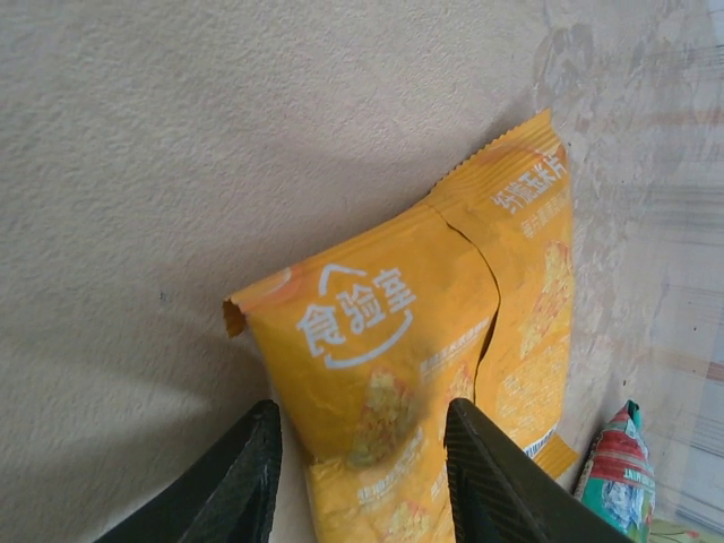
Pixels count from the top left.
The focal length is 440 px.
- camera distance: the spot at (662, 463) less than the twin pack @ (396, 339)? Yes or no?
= No.
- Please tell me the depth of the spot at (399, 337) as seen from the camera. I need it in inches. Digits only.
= 3.4
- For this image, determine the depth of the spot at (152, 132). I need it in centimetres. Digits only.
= 7.4
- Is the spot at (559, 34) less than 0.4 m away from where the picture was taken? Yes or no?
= Yes.
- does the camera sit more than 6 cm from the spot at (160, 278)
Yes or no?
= Yes.
